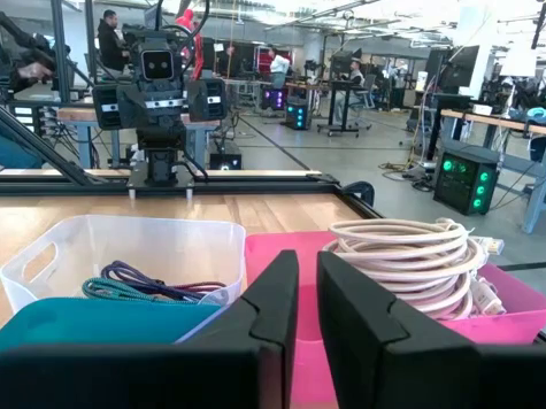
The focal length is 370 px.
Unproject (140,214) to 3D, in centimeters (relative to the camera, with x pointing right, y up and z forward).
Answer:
(-22.7, -1.7, 64.2)

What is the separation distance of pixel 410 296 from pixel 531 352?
305 millimetres

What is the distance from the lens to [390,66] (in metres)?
5.307

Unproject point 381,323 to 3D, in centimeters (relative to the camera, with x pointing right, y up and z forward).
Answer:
(1.9, -2.1, 6.6)

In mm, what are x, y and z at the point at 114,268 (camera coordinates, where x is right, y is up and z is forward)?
(-173, -70, 406)

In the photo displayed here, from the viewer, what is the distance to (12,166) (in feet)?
6.818

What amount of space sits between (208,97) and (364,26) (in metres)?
5.300

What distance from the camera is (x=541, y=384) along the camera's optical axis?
34mm

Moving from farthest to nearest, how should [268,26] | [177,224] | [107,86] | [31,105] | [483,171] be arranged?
1. [268,26]
2. [483,171]
3. [31,105]
4. [107,86]
5. [177,224]

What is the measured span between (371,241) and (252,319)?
28.2 cm

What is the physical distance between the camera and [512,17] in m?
3.905

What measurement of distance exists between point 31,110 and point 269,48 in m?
3.894

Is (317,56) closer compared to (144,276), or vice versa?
(144,276)

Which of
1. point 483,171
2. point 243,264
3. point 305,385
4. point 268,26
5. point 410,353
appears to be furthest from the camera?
point 268,26

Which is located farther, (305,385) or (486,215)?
(486,215)

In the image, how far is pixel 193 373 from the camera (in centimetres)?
3.4

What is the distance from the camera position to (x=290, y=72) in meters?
5.383

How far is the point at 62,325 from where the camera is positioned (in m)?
0.296

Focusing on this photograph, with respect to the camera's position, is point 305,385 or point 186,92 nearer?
point 305,385

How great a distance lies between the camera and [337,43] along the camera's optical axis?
17.388ft

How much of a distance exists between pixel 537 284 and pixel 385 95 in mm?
3834

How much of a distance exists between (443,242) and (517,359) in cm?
31.4

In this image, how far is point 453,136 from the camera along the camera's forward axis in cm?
385.8
